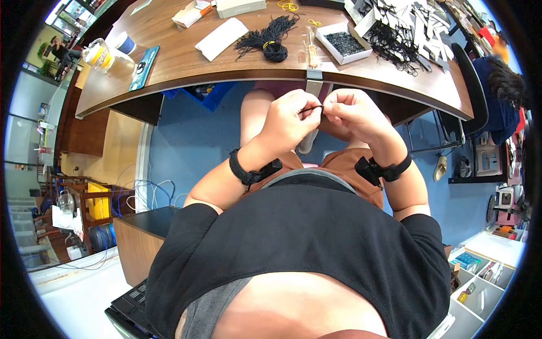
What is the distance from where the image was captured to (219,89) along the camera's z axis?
3.207 ft

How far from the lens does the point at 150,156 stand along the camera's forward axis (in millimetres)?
1154

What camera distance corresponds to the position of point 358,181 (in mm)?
451

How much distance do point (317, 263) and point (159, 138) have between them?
1386 mm

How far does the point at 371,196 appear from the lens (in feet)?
1.420

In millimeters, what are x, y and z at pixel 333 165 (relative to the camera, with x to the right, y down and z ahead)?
(199, 6, 524)

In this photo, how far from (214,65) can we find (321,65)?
246 mm

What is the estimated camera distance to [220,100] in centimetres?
100.4

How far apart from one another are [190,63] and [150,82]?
0.140 meters

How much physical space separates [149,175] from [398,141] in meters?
1.500

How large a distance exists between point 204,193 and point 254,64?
0.293 metres

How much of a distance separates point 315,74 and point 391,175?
246mm

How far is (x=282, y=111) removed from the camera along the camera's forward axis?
230 millimetres

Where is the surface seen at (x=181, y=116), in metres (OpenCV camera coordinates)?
(-0.620, -0.331, 1.077)

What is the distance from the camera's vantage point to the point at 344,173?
47.0 cm

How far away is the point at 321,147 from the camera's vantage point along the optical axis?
104.5cm

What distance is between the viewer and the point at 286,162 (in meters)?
0.516

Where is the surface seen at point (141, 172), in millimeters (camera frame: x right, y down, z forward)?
(-1041, 64, 1119)
